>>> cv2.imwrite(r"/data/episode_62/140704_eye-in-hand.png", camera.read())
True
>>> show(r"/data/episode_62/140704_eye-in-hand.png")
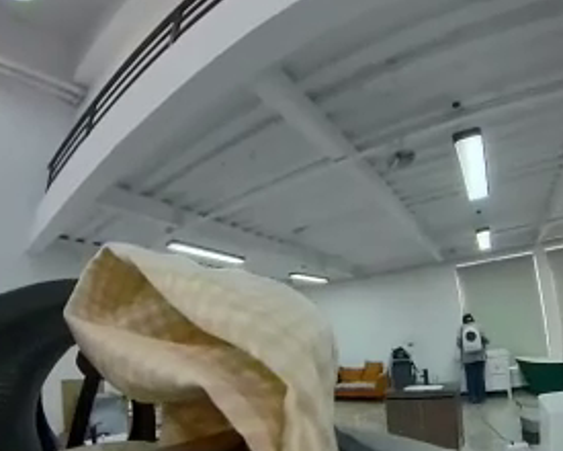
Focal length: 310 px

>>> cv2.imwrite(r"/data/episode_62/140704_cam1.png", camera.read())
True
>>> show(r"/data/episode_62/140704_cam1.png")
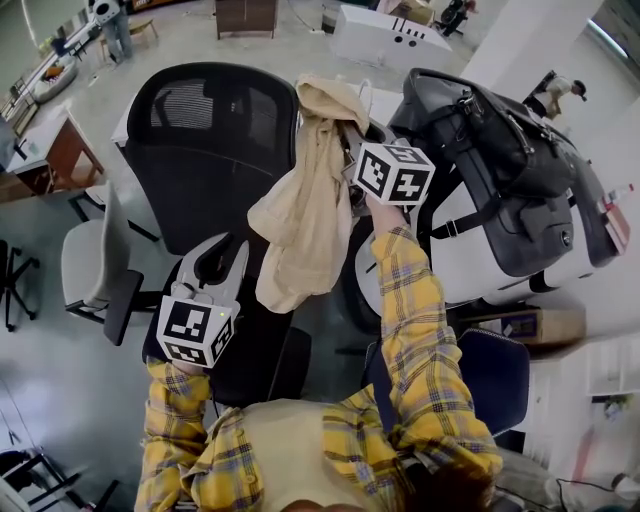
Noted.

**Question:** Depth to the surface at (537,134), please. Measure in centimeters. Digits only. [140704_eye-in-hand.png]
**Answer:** 212

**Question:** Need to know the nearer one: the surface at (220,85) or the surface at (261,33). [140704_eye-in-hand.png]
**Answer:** surface at (261,33)

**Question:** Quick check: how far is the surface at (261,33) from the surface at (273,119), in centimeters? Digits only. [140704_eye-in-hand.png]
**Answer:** 93

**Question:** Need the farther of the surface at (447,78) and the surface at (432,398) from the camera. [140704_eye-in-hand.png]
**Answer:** surface at (432,398)

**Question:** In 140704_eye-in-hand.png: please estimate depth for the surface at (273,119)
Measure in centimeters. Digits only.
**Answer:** 217

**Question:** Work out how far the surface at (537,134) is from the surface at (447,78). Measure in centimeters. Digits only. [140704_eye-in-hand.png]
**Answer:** 117

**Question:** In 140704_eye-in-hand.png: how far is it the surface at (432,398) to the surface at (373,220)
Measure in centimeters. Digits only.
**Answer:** 226

